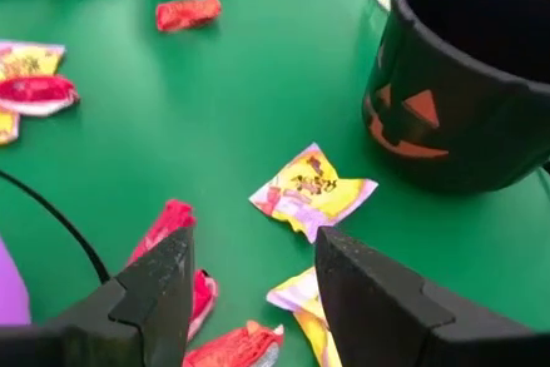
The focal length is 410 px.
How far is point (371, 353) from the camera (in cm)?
7.6
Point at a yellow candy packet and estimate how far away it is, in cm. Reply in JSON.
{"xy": [306, 198], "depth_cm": 32.3}
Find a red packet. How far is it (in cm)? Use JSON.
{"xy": [186, 13], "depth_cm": 48.3}
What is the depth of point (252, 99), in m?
0.418
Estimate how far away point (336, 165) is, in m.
0.370
